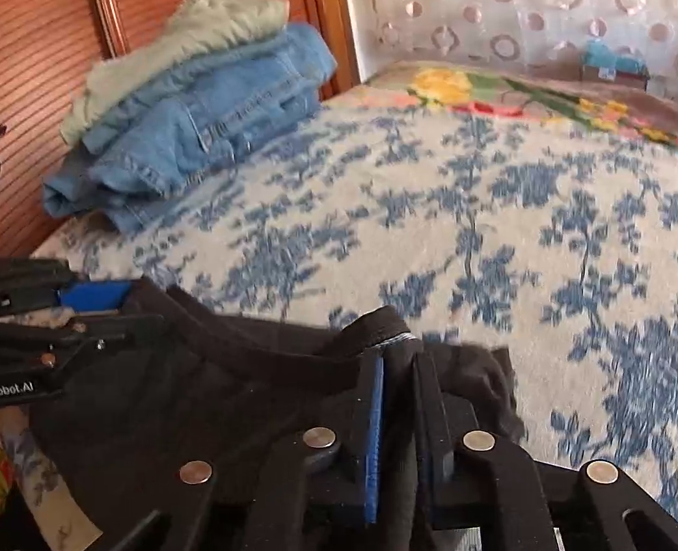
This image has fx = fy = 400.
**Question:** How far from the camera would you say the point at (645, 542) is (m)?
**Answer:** Roughly 0.043 m.

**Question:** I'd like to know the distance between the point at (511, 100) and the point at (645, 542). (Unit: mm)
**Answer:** Roughly 1219 mm.

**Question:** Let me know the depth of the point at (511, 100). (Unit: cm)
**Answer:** Roughly 102.5 cm.

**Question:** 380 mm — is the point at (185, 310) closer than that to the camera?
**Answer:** Yep.

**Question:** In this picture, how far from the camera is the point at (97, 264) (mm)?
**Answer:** Roughly 311 mm.

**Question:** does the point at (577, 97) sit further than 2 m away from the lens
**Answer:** Nope.

